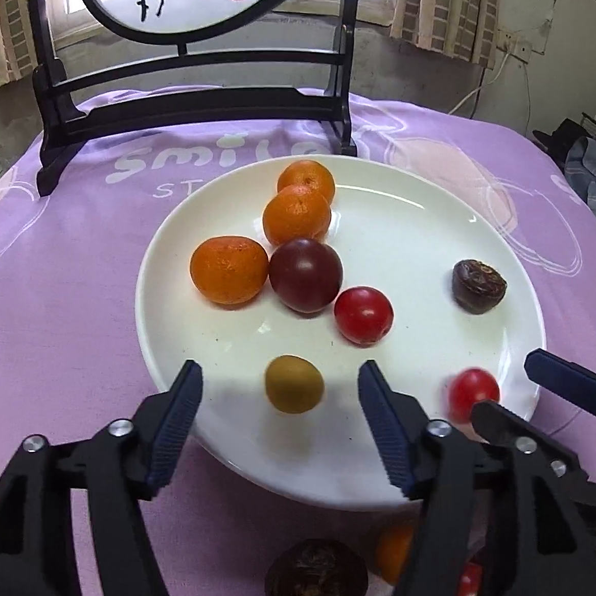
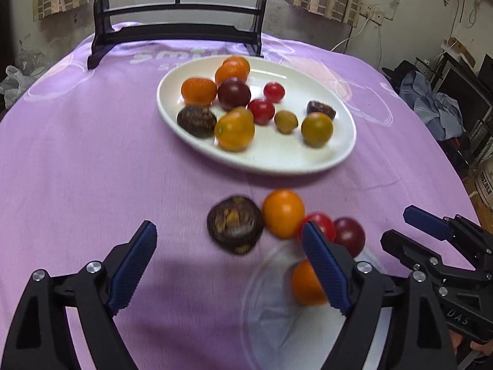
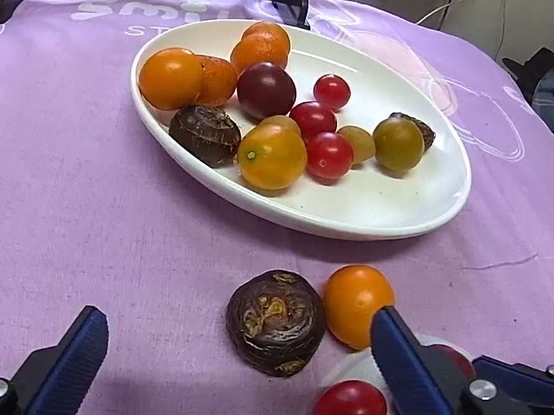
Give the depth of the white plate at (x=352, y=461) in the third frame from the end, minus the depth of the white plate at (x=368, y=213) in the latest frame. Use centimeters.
-9.7 centimeters
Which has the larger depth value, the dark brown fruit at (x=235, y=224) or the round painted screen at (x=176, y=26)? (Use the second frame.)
the round painted screen
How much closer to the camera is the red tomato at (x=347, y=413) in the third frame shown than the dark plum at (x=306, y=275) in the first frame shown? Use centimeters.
3.3 centimeters
